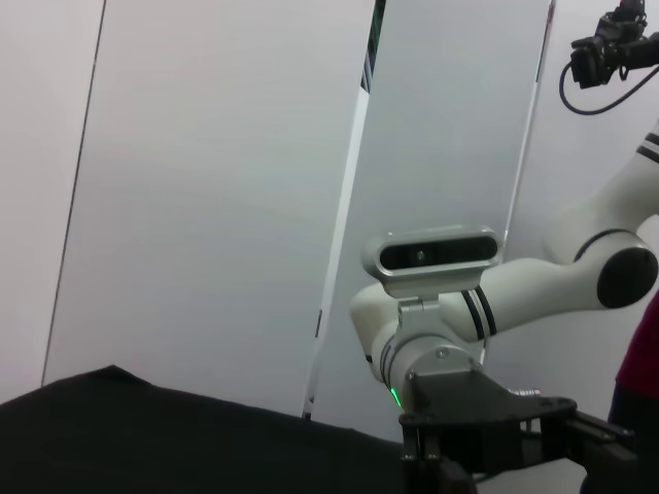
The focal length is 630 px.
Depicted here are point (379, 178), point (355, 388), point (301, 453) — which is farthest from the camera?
point (379, 178)

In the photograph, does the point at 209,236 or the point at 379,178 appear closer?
the point at 209,236

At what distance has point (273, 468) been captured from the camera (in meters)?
0.718

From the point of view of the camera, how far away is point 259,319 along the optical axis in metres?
0.873

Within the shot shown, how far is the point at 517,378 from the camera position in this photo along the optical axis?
1230mm

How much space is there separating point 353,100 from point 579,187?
686mm

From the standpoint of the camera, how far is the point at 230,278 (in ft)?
2.855

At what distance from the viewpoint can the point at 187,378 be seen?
876 mm

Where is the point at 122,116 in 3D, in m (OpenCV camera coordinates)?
(-0.274, -0.182, 0.864)

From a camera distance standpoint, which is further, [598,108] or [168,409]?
[598,108]

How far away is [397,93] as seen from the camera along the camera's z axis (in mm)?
1470

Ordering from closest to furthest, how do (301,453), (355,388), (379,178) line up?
(301,453)
(355,388)
(379,178)

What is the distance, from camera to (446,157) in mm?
1434

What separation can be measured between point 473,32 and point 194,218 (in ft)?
2.990

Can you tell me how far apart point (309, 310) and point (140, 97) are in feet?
1.226

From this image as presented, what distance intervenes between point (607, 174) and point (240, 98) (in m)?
0.842

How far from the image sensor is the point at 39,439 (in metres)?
0.686

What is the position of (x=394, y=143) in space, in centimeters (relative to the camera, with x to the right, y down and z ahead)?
(16.8, -24.8, 145.9)

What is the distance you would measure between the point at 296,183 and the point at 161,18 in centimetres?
29.2

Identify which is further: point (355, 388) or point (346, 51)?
point (355, 388)

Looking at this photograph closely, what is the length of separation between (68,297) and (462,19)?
1082 millimetres

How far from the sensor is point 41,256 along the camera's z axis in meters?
0.818

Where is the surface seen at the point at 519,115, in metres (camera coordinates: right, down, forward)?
(0.439, -0.300, 1.410)
